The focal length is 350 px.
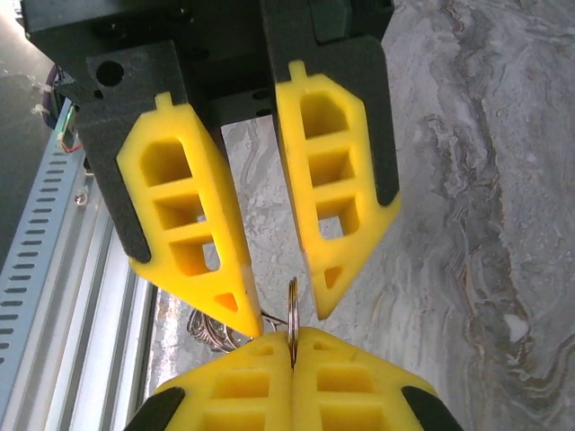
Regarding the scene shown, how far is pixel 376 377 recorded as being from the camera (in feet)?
0.217

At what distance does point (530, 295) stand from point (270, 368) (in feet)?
0.997

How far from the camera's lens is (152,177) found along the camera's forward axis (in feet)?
0.276

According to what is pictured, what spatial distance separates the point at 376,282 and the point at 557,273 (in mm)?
158

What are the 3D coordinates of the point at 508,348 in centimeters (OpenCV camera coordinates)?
(17.2, 10.4, 27.2)

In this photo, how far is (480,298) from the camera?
11.41 inches

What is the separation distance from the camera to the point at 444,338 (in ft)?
0.903

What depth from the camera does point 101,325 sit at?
0.281 m

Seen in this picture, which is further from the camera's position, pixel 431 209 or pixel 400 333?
pixel 431 209

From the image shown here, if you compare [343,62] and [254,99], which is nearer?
[343,62]

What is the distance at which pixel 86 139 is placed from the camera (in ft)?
0.257

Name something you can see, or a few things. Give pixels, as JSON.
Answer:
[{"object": "keyring", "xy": [292, 301]}]

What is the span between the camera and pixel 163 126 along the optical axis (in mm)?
79

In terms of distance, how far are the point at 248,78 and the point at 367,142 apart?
53mm

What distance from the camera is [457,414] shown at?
252 mm

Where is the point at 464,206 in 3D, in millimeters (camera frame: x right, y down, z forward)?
(167, -9, 330)

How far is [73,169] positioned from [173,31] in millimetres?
327
